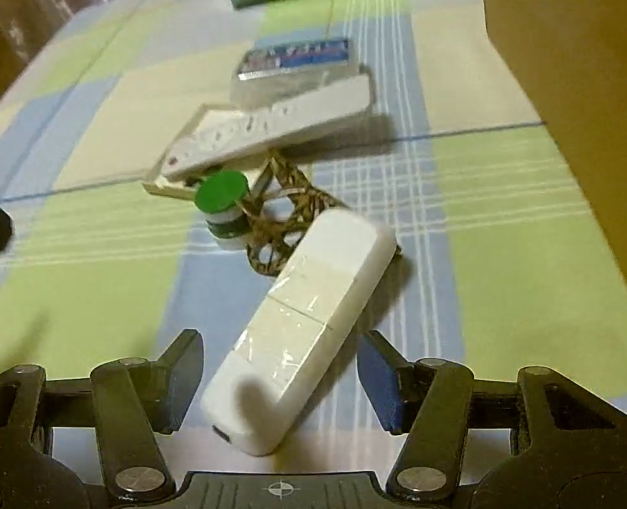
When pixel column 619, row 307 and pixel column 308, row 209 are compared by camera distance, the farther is pixel column 308, row 209.
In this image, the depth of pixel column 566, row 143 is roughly 23.4 cm.
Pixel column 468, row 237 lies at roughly 23.0 cm from the camera.
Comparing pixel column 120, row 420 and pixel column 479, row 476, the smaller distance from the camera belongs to pixel column 120, row 420.
